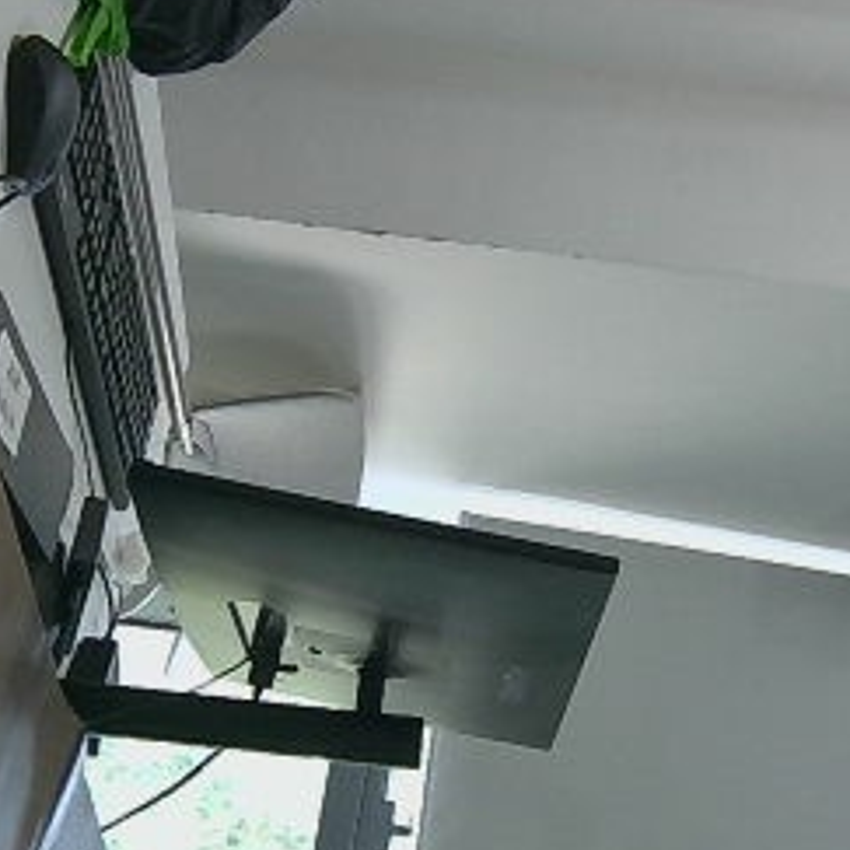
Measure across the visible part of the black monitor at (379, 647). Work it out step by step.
Physical size ≈ 30.8 cm
Opposite edges: (175, 606), (572, 687)
Size in the image = √((572 − 175)² + (687 − 606)²) = 405 px
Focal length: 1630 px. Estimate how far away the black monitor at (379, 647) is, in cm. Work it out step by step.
Depth = focal length × physical size ÷ size in the image = 1630 × 30.8 ÷ 405 = 124.0 cm
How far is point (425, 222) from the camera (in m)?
2.389
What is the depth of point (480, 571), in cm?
103.8
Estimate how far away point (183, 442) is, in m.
1.801
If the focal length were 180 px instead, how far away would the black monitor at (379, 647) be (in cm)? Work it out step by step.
Depth = focal length × physical size ÷ size in the image = 180 × 30.8 ÷ 405 = 13.7 cm
